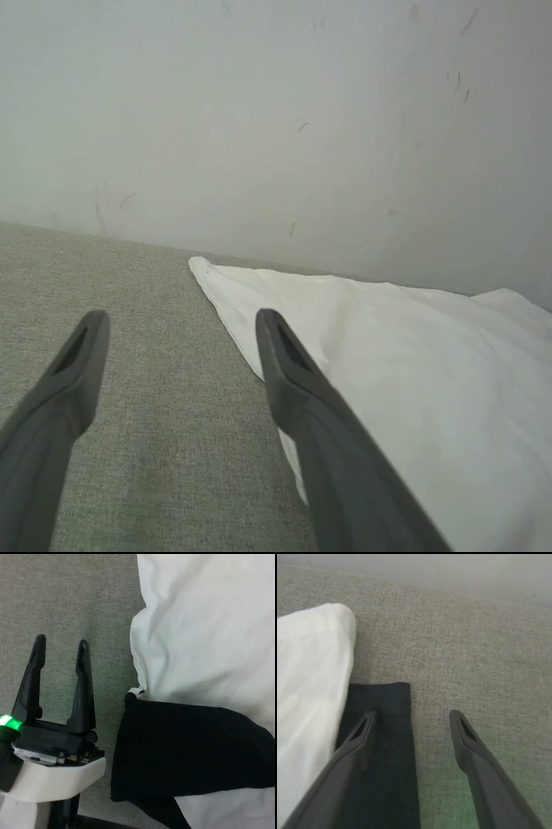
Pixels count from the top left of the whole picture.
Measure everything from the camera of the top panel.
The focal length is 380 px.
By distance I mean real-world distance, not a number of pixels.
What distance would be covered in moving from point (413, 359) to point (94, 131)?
409 millimetres

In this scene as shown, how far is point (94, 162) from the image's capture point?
43.9cm

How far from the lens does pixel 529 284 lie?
26.29 inches

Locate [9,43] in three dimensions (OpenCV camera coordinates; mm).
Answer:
(-287, -256, 354)

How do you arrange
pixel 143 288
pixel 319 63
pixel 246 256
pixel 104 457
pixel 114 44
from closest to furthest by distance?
pixel 104 457 → pixel 143 288 → pixel 114 44 → pixel 319 63 → pixel 246 256

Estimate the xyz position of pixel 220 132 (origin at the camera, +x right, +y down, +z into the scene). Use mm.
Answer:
(-67, -174, 452)

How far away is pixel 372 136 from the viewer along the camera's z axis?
0.49m

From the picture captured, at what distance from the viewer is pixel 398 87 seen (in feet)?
1.53

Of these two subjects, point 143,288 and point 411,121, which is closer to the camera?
point 143,288

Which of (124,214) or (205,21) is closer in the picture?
(205,21)

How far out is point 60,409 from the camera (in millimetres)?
68

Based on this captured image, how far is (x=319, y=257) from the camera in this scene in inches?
22.54

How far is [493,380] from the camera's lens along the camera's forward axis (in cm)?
28.4

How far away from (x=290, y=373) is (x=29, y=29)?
473 millimetres

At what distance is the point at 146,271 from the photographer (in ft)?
0.98

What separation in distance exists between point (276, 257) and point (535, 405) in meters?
0.35

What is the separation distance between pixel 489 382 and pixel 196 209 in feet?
1.19
